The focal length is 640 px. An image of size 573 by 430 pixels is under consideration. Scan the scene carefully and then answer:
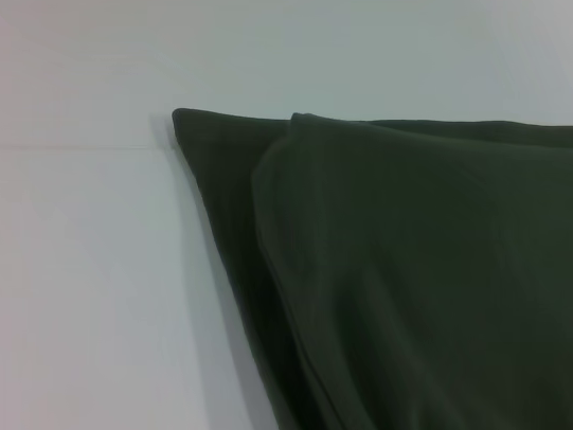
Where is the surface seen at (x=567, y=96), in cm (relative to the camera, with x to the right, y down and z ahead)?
(18.0, -7.6, 42.3)

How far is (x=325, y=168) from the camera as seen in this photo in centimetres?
31.5

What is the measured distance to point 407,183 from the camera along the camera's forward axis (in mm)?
326

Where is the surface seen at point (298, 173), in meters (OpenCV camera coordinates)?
(0.006, -0.020, 0.307)

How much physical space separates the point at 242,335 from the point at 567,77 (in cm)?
31.4

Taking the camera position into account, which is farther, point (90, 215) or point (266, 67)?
point (266, 67)

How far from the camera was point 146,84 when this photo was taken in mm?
331

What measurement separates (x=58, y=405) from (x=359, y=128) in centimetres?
20.3

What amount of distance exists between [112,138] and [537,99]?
10.50 inches

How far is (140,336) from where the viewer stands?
0.235m

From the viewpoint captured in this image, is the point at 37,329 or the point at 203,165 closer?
the point at 37,329

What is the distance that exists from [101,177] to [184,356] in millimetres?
94

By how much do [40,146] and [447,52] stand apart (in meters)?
0.266

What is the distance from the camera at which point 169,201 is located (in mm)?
282

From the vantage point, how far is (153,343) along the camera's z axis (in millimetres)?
234

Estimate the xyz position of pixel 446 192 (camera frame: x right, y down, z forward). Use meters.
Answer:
(0.081, -0.012, 0.328)

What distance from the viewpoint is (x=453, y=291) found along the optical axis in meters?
0.291

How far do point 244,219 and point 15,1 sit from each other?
185 mm

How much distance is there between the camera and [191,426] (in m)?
0.218

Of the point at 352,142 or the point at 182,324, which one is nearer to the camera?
the point at 182,324

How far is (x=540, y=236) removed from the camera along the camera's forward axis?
1.066 ft
